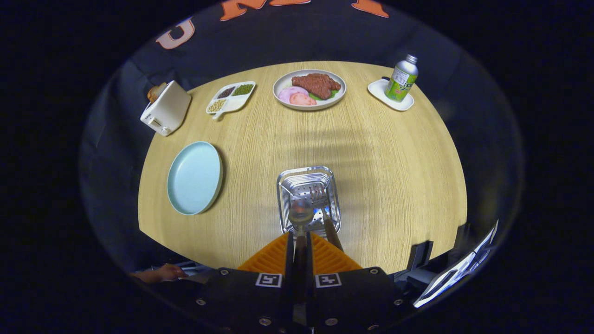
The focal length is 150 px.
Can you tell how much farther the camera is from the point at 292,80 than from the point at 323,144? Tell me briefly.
Around 5.2 cm deeper.
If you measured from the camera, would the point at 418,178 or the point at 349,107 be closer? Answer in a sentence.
The point at 418,178 is nearer the lens.
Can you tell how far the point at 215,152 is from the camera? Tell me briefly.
Estimated at 31.8 cm.
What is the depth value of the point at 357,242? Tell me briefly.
24.3 cm or so.
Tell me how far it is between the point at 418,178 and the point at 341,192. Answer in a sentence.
The distance is about 18.3 cm.
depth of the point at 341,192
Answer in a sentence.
It's about 27.6 cm away.
